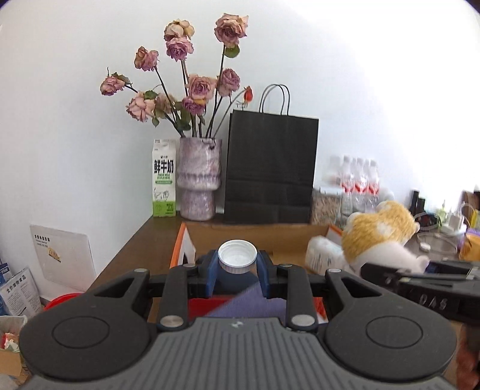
(1) Judging sizes from this photo as if everything were the same distance away, would you underestimate or overestimate the size of the white bottle at (x=322, y=253) relative to the toy at (x=379, y=231)?
Solution: underestimate
(2) If you push the white bottle at (x=322, y=253) toward the centre of the photo, on which side of it are you, right or left?
Solution: right
(3) Would the milk carton at (x=164, y=178) be right of centre in a horizontally flipped copy of this image?
Solution: yes
(4) To find the toy at (x=379, y=231) in a copy of this photo flipped top-to-bottom, should you look on the right or left?
Solution: right
(5) Applying a synthetic depth-of-field filter focused right near the lens, which would lose more detail, the toy at (x=379, y=231) or the white bottle at (x=322, y=253)?
Solution: the white bottle
